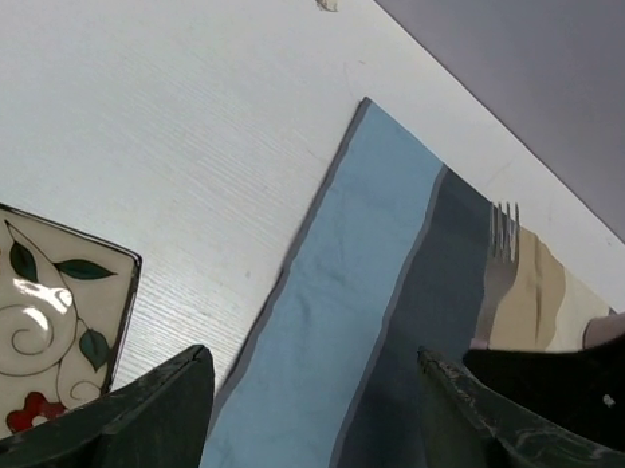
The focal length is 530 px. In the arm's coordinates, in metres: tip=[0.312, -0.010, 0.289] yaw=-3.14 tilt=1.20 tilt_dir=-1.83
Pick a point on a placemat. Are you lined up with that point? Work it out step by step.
Placemat: pixel (313, 456)
Where the gripper would land if it went straight down: (110, 399)
Offset right in the picture ≈ 0.167 m
Offset up in the picture ≈ -0.041 m
Picture right, in the arm's axes = (cos(yaw), sin(yaw)) = (cos(-3.14), sin(-3.14)) = (-1.000, -0.002)
Picture up, in the arm's axes = (-sin(yaw), cos(yaw)) = (0.002, -1.000)
Move = offset right × picture right + offset up × picture up = 0.167 × (-1.000, -0.002) + (-0.041) × (0.002, -1.000) = (-0.167, 0.041) m
New position = tip + move = (0.312, -0.010) + (-0.167, 0.041) = (0.145, 0.031) m
Length of the move = √((-0.167)² + 0.041²) = 0.172 m
Lined up (within 0.02 m)? 0.172 ≥ 0.02, so no
